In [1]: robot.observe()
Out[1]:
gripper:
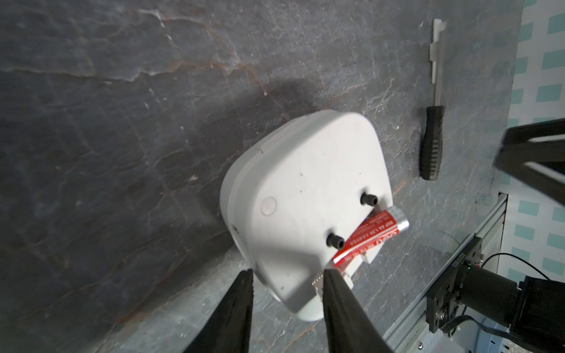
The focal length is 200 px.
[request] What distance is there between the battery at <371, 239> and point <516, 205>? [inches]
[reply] 24.6 inches
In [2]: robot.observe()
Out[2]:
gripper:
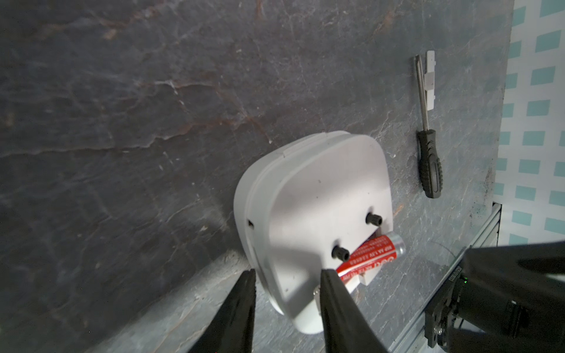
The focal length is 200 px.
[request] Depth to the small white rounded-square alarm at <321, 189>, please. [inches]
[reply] 4.3 inches
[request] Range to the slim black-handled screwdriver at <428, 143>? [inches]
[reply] 8.3 inches
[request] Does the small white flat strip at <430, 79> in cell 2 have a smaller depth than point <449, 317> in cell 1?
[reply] yes
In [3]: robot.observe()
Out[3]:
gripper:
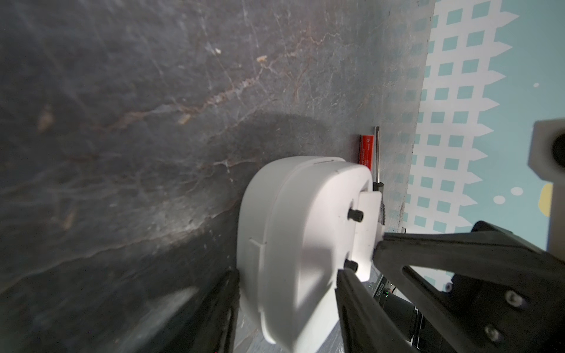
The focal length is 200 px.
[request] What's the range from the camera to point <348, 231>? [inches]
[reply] 4.5 inches
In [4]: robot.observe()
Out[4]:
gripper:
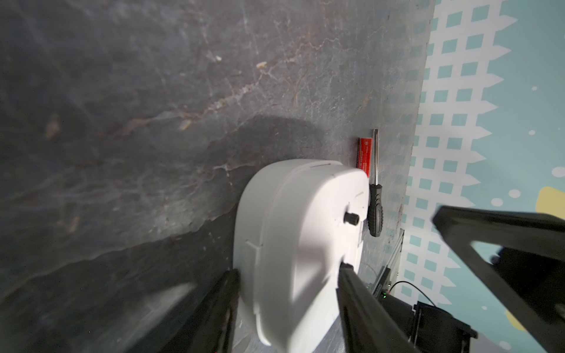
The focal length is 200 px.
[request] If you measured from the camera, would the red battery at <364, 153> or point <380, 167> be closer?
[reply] the red battery at <364, 153>
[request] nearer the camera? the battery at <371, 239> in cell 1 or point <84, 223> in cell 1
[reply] point <84, 223> in cell 1
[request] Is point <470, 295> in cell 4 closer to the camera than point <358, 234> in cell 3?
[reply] no
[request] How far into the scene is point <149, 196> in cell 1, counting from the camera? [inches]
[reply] 3.5 inches
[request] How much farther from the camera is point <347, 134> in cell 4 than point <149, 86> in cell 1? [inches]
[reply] 4.2 inches
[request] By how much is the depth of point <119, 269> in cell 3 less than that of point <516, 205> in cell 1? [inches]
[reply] 16.3 inches
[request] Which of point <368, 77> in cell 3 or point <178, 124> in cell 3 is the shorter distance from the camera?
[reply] point <178, 124> in cell 3
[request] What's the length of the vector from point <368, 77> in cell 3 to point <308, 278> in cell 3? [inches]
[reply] 7.8 inches
